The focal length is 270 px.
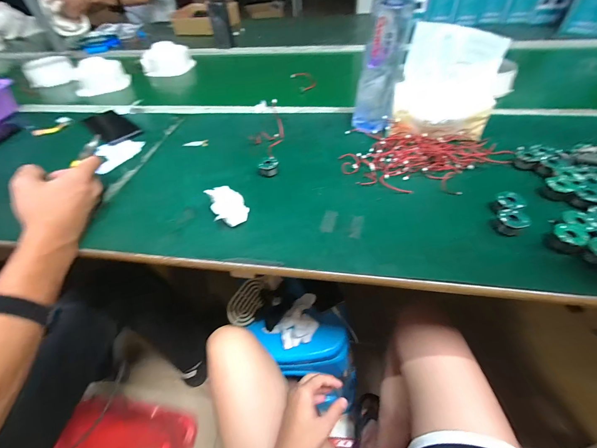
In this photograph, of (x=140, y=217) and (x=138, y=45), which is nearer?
(x=140, y=217)

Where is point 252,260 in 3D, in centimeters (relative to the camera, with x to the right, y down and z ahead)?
(-5.9, 4.6, 34.6)

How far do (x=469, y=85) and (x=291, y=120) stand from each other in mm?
323

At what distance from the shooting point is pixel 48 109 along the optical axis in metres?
0.68

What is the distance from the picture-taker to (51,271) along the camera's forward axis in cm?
32.2

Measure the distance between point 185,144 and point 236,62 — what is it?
0.61 m

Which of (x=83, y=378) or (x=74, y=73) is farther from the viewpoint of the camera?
(x=74, y=73)

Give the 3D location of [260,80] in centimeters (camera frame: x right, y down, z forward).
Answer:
(-14.5, -55.0, 102.6)

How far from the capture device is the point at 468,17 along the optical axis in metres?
0.99

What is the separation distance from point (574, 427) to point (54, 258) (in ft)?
4.39

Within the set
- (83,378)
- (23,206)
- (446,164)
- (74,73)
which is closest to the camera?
(23,206)

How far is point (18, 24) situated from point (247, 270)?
1.87 metres

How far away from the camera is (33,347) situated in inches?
11.07

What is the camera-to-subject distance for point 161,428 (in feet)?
2.45

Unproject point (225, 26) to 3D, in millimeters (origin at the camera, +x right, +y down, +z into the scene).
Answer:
(-257, -694, 944)

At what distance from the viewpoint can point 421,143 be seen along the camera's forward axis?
18.49 inches

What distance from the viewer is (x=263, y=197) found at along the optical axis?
421 millimetres

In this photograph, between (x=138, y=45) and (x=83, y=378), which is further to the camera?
(x=138, y=45)

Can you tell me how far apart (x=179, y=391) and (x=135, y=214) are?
754 millimetres

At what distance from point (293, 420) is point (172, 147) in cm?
51.0

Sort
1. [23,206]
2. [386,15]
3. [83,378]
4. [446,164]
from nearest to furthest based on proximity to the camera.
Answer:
[23,206]
[386,15]
[446,164]
[83,378]

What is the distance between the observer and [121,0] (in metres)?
1.30

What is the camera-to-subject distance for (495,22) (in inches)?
39.13
